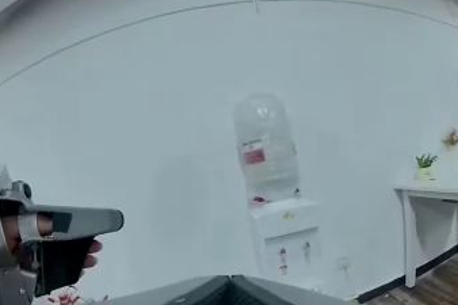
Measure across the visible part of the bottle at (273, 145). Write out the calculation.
Physical span: about 26.0 cm
Opposite edges: (238, 153), (293, 142)
Span in the image = sqrt((293 - 238)^2 + (153 - 142)^2) = 56 px
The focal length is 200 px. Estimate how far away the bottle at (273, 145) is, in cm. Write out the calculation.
Depth = focal length * physical span / span in the image = 200 * 26.0 / 56 = 92.9 cm
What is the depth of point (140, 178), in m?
1.101
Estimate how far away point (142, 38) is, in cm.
112.6
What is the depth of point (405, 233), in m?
1.167
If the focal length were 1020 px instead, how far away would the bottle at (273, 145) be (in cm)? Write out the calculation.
Depth = focal length * physical span / span in the image = 1020 * 26.0 / 56 = 473.6 cm
